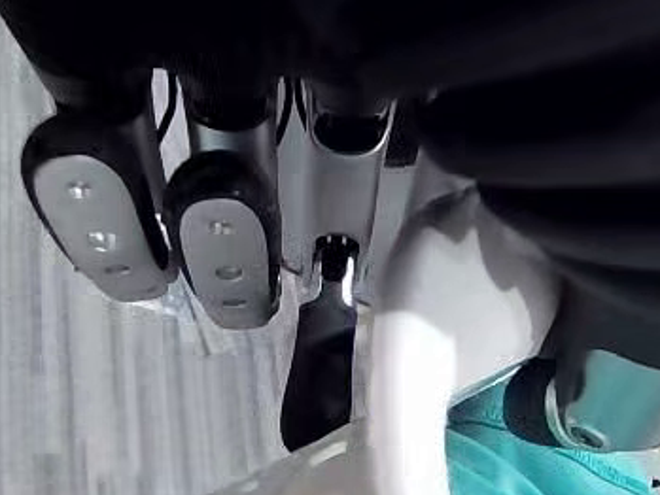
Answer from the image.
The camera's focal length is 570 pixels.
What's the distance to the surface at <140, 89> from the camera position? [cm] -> 9.1 cm or so.
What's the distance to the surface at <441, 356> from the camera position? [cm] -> 7.0 cm or so.
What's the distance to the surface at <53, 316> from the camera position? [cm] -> 79.4 cm or so.
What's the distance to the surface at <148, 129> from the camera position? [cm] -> 9.7 cm or so.
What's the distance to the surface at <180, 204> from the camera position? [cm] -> 9.7 cm or so.
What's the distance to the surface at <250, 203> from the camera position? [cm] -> 9.7 cm or so.
